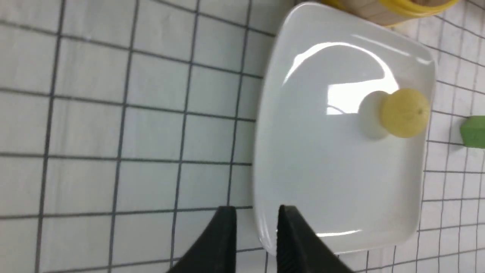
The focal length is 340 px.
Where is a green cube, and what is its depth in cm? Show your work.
Position in the image: (473, 131)
Endpoints: (472, 116), (472, 147)
Size in pixels = 147 - 116 = 31 px
Physical size ~ 4.7 cm
Depth = focal length * physical size / size in pixels = 340 * 4.7 / 31 = 51.5 cm
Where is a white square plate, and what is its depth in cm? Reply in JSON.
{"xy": [321, 163], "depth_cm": 35.6}
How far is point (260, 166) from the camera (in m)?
0.310
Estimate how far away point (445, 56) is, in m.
0.479
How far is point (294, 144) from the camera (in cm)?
33.5
